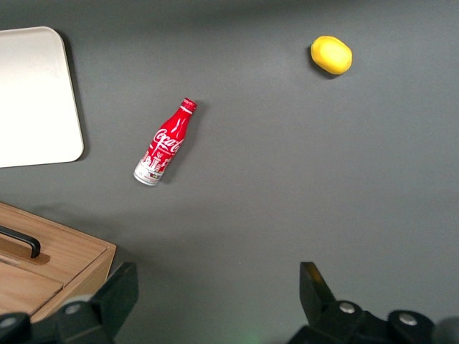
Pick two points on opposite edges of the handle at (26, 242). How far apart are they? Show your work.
Physical size ≈ 7.5 cm
Edges: (9, 228), (40, 253)
Apparent size = sqrt((40 - 9)^2 + (253 - 228)^2) = 40 px
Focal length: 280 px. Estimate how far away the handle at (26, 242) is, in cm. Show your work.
Depth = focal length * physical size / apparent size = 280 * 7.5 / 40 = 52.5 cm
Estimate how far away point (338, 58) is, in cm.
51.6
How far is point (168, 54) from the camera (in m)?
0.554
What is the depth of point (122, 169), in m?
0.605
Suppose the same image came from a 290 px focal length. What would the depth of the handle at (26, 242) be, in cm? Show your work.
Depth = focal length * physical size / apparent size = 290 * 7.5 / 40 = 54.4 cm
